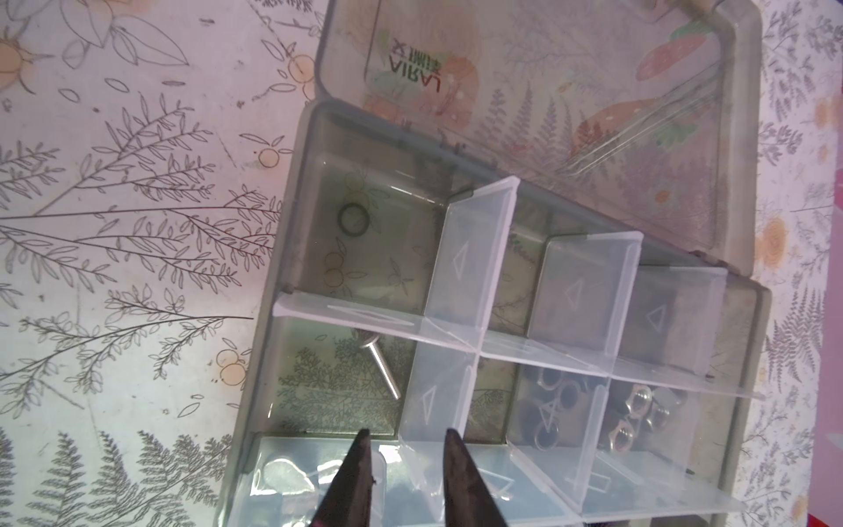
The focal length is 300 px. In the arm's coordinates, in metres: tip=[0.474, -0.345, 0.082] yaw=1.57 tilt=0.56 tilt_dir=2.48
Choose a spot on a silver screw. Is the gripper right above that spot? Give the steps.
Silver screw: pixel (370, 343)
Going straight down, the gripper lands at: (371, 374)
Gap right in the picture ~ 0.000 m
Gap up in the picture ~ 0.015 m
Picture right, in the arm's axes = (cos(yaw), sin(yaw)) = (cos(1.57), sin(1.57)) = (0.001, 1.000)
Picture up, in the arm's axes = (-sin(yaw), cos(yaw)) = (-1.000, 0.001)
Move = gap right * picture right + gap up * picture up = 0.000 * (0.001, 1.000) + 0.015 * (-1.000, 0.001) = (-0.015, 0.000) m
Target = tip + move = (0.474, -0.345) + (-0.015, 0.000) = (0.459, -0.345) m
Length of the move = sqrt((-0.015)**2 + 0.000**2) = 0.015 m
Lined up (within 0.02 m)? 0.015 < 0.02, so yes
